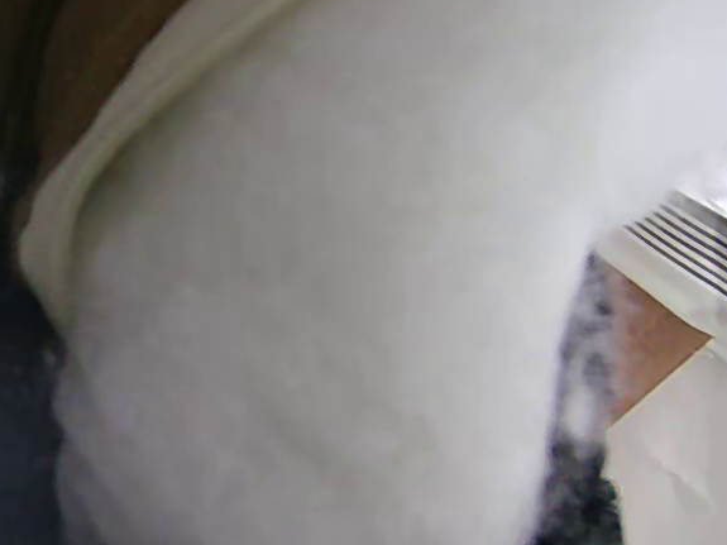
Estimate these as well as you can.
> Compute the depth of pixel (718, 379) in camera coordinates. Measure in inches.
20.5 in.
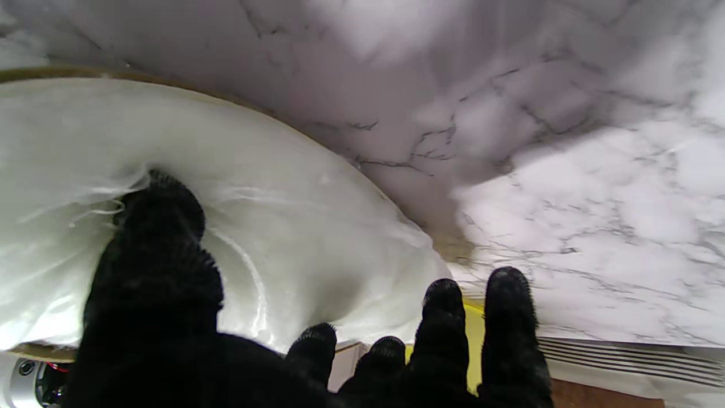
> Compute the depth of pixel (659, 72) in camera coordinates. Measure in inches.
4.5 in.
